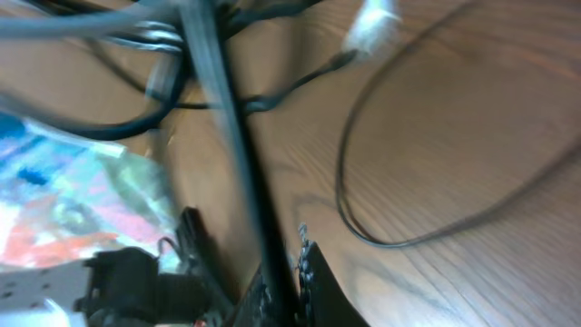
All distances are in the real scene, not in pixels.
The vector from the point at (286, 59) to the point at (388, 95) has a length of 0.246 meters.
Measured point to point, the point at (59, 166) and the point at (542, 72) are 0.978 meters apart.
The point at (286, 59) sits 0.509 meters from the camera.
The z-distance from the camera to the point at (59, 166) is 0.777 meters.
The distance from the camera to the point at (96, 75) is 0.728 meters.
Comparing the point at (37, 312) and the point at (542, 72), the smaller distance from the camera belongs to the point at (542, 72).
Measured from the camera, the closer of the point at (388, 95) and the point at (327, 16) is the point at (388, 95).
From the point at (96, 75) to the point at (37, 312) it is 0.613 meters.
